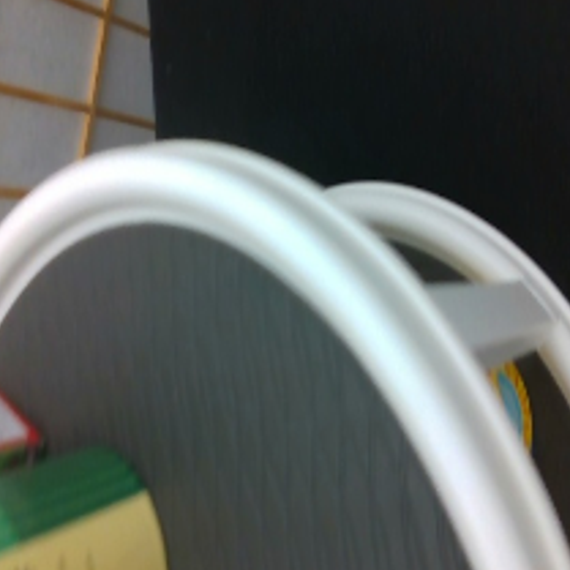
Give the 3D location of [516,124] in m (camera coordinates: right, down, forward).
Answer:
(0.114, -0.053, 0.332)

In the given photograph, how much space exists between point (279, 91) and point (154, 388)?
21.1 centimetres

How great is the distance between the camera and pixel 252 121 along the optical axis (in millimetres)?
420

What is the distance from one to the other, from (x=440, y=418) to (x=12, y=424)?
172 millimetres

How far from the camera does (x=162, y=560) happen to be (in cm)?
22.6

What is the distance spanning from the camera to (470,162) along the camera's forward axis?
1.133ft

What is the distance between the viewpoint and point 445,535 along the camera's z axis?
0.172m

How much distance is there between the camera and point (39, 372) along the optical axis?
260 mm

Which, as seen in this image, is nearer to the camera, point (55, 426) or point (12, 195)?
point (55, 426)

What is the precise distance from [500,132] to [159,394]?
201 mm

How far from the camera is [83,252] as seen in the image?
24.5 cm

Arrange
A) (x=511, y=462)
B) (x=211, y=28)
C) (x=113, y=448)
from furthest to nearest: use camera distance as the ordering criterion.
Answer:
(x=211, y=28) → (x=113, y=448) → (x=511, y=462)

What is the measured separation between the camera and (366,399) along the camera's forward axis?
0.183 m

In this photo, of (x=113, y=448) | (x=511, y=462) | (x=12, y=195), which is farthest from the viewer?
(x=12, y=195)

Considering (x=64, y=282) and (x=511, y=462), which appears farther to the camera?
(x=64, y=282)

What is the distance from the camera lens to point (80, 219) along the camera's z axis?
244 mm

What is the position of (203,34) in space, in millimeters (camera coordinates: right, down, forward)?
(-53, -109, 440)

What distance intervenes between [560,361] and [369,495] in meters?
0.149

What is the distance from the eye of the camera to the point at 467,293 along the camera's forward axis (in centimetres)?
22.2

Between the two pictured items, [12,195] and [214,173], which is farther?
[12,195]

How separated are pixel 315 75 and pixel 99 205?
0.189 metres

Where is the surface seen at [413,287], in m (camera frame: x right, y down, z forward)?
(0.035, 0.000, 0.181)

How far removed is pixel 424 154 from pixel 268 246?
186 mm
